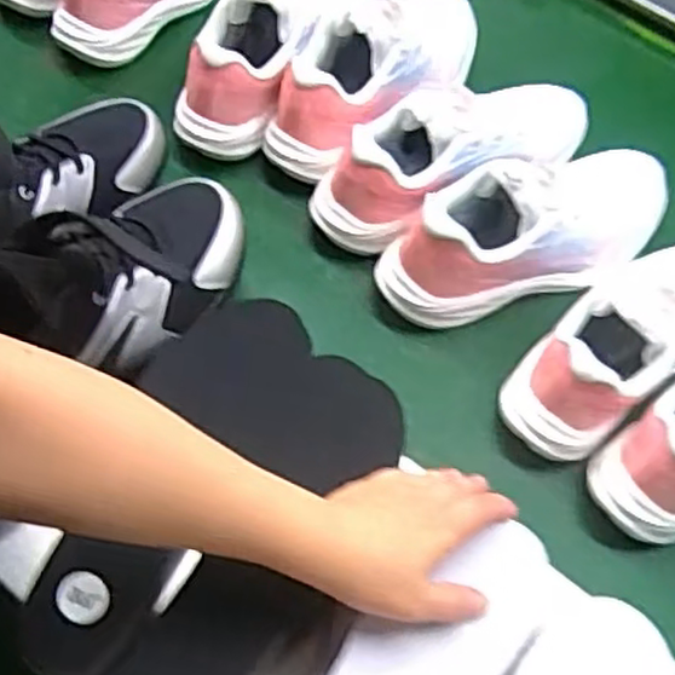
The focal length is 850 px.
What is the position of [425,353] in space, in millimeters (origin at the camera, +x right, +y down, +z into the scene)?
(67, 13, 678)

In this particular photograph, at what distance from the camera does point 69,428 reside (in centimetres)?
37.4

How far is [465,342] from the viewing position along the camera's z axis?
68.8cm

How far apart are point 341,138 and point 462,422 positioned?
247 mm

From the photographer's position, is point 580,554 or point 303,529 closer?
point 303,529

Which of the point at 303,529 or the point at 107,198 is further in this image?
the point at 107,198

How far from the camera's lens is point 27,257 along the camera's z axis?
1.620 ft

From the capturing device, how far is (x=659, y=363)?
59.9 cm

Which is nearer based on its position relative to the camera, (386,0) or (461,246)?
(461,246)

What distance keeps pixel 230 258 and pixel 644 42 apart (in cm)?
54.6

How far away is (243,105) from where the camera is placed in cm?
70.7

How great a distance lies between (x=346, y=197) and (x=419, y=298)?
103 millimetres

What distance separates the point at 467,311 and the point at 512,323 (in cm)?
5.0

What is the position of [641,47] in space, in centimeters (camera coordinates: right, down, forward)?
(31.1, -29.9, 90.4)

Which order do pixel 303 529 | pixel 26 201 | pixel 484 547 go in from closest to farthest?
pixel 303 529, pixel 484 547, pixel 26 201

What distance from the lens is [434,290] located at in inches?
25.64

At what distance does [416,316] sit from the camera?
2.199 feet

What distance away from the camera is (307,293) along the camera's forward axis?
2.264ft

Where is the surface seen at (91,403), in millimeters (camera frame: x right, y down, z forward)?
(-113, 30, 383)

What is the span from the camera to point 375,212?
27.01 inches

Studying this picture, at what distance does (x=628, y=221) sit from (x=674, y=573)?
0.897 feet

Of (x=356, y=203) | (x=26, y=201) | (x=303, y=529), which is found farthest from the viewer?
(x=356, y=203)

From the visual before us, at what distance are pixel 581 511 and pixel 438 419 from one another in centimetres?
12.0
